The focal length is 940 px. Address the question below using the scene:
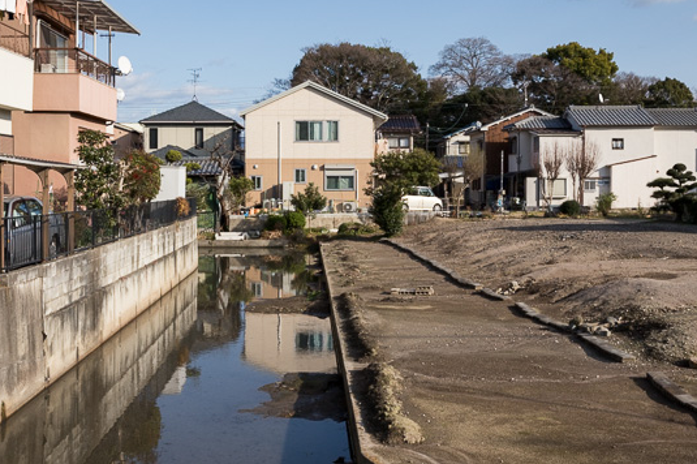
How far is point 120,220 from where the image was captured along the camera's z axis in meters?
22.1

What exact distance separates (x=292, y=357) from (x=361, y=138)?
117ft

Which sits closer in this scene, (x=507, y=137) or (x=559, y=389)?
(x=559, y=389)

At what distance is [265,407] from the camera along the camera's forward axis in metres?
14.4

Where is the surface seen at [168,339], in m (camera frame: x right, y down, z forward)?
(-4.12, 2.46, 21.19)

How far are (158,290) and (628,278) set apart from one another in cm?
1290

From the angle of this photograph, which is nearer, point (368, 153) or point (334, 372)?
point (334, 372)

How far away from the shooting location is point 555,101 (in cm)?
7877

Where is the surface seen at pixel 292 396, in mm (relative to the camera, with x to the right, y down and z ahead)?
(-898, 2647, 14924)

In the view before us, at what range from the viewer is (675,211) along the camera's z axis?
1705 inches

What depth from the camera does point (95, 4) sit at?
2562cm

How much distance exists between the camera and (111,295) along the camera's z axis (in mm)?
19649

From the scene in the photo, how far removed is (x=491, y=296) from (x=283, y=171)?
32.9 metres

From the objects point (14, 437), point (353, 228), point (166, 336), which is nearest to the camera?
point (14, 437)

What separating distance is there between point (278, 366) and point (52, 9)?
15.0 m

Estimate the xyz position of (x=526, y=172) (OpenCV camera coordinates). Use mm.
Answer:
(11647, -3857, 62484)

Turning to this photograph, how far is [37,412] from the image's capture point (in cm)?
1338

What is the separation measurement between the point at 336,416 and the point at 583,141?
47239 mm

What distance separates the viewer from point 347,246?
40063mm

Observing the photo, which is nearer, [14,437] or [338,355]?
[14,437]

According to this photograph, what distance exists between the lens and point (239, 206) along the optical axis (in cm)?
4972

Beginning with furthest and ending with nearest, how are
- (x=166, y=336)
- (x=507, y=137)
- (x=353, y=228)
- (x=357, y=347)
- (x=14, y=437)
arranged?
(x=507, y=137)
(x=353, y=228)
(x=166, y=336)
(x=357, y=347)
(x=14, y=437)

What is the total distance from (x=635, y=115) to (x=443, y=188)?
1664 centimetres
